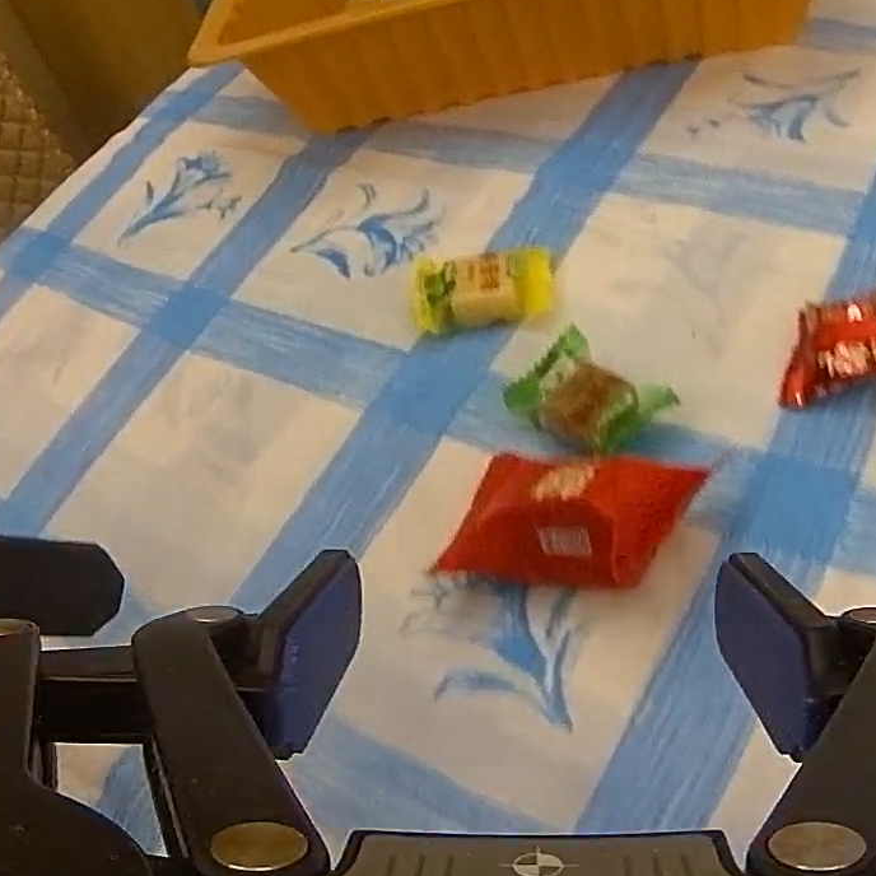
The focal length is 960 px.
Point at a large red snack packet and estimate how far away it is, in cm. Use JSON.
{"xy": [569, 520], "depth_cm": 22.2}
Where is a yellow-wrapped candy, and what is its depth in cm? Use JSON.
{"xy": [483, 288], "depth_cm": 30.4}
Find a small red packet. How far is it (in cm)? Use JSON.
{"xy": [872, 343], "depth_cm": 25.1}
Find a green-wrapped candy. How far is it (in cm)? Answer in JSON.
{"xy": [590, 402], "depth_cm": 26.1}
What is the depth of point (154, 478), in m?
0.297
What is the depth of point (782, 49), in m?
0.378
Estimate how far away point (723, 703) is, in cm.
21.0
